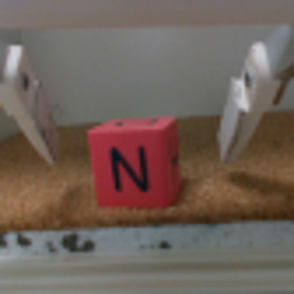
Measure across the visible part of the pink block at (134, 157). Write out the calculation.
True span ≈ 3.5 cm
Opposite edges: (132, 122), (137, 206)
Span in pixels = √((137 − 132)² + (206 − 122)²) = 84 px
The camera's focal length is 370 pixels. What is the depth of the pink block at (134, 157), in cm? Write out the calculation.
Distance from the camera = focal length × true span / span in pixels = 370 × 3.5 / 84 = 15.4 cm
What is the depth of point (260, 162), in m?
0.20
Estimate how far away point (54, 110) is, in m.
0.43
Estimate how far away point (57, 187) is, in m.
0.19
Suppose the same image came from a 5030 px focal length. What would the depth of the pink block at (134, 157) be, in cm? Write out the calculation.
Distance from the camera = focal length × true span / span in pixels = 5030 × 3.5 / 84 = 209.6 cm
